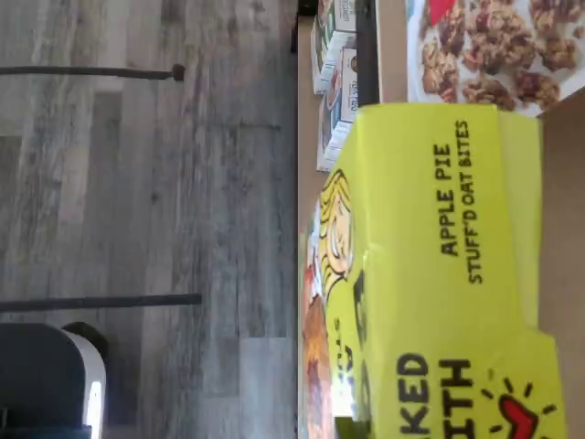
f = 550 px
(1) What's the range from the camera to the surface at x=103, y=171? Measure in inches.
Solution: 41.6
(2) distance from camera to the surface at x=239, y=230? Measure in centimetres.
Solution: 104.3
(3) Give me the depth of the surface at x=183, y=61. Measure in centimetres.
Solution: 113.6
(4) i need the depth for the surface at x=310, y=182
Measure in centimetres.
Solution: 100.8
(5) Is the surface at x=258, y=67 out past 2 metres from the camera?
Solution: No
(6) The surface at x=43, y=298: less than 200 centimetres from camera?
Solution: Yes
